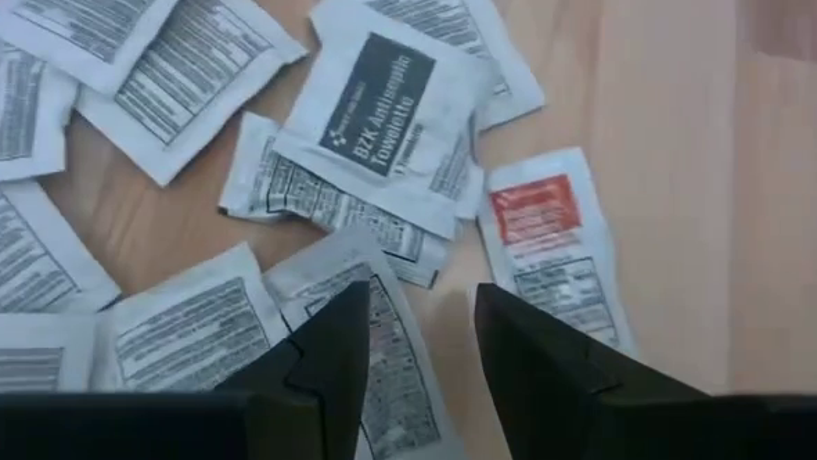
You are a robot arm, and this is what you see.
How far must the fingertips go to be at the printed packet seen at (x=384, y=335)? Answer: around 15 millimeters
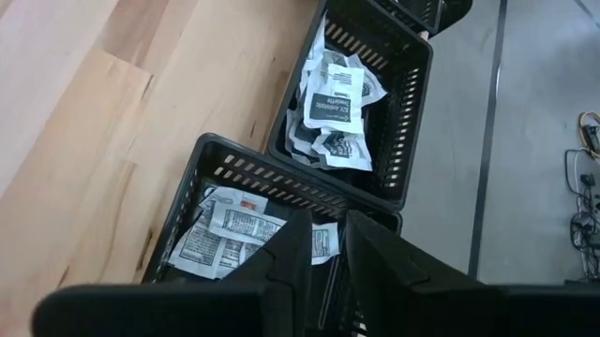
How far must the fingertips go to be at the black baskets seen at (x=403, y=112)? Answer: around 187 millimeters
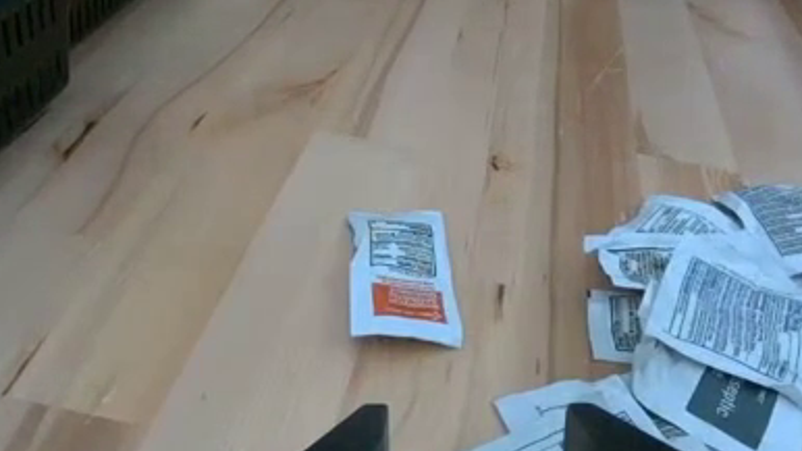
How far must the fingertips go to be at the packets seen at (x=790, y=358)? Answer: around 122 millimeters
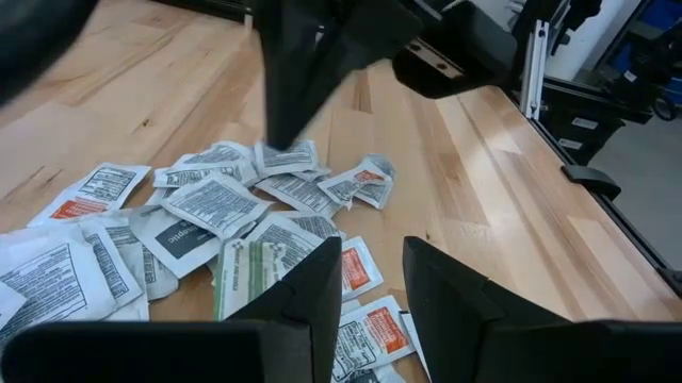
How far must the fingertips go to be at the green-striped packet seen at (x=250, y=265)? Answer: around 96 millimeters
